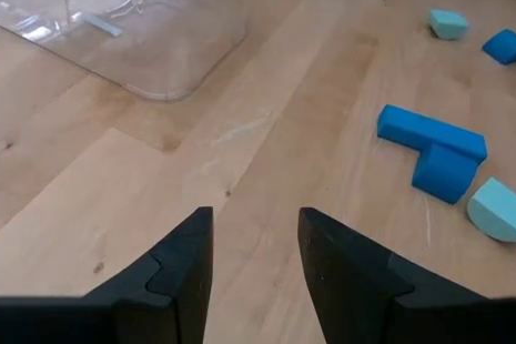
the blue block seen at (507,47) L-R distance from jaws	Right by 28.2 cm.
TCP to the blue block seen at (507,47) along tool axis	28.7 cm.
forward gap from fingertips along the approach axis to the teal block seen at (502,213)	9.8 cm.
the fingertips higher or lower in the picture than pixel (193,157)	Lower.
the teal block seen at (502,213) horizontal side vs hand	Right.
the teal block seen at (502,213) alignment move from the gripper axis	Right by 16.1 cm / down by 4.6 cm.
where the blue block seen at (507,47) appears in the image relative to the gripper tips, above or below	Above.
